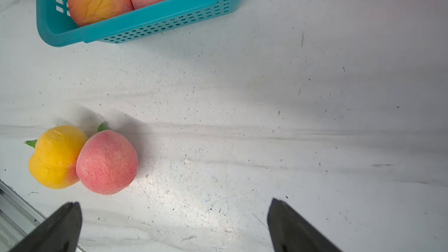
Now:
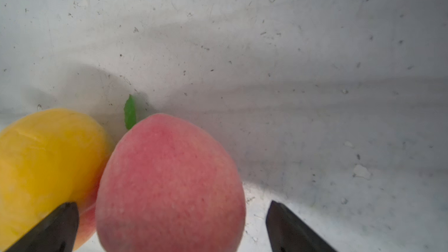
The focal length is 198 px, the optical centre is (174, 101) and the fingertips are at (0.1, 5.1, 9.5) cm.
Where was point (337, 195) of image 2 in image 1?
[179, 172]
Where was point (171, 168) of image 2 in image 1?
[106, 146]
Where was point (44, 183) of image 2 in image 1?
[61, 150]
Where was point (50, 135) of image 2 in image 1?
[66, 134]
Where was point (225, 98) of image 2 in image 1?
[140, 127]
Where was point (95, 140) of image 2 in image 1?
[82, 139]
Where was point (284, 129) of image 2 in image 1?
[161, 142]
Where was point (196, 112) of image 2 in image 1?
[128, 133]
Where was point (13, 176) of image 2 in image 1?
[50, 146]
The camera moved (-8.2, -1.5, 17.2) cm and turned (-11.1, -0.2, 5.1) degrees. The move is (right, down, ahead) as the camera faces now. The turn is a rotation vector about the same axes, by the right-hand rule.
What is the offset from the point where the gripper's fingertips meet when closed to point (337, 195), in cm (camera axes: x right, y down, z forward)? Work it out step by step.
Match in image 1: (179, 172)
Lens distortion: small
With the camera's turn undone = (179, 172) rotated by (11.1, 0.2, -5.1) degrees = (184, 130)
Shift in x = 184 − 337 = -153 px
Pixels from centre = 184 − 174 = 10 px
Depth = (focal length × move right − pixels from centre × move ahead) ÷ shift = (198 × (-8.2) − 10 × 17.2) ÷ (-153) = (-1623.6 − 172) ÷ (-153) = -1795.6 ÷ (-153) = 11.7 cm
Right of the camera ≈ 9.7 cm
Down from the camera ≈ 5.2 cm
From the fingertips = (right, down, depth) − fingertips = (9.7, 5.2, 11.7) − (0.1, 5.1, 9.5) = (9.6, 0.1, 2.2) cm
Between the fingers? no
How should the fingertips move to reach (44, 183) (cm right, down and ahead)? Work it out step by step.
Match in image 1: (61, 150)
Lens distortion: small
With the camera's turn undone = (61, 150) rotated by (11.1, 0.2, -5.1) degrees = (69, 120)
Shift in y = 120 − 183 = -63 px
Pixels from centre = 120 − 101 = 19 px
Depth = (focal length × move down − pixels from centre × move ahead) ÷ shift = (198 × (-1.5) − 19 × 17.2) ÷ (-63) = (-297 − 326.8) ÷ (-63) = -623.8 ÷ (-63) = 9.9 cm
Right of the camera ≈ -6.5 cm
Down from the camera ≈ 3.8 cm
From the fingertips = (right, down, depth) − fingertips = (-6.5, 3.8, 9.9) − (0.1, 5.1, 9.5) = (-6.6, -1.3, 0.4) cm
Between the fingers? no
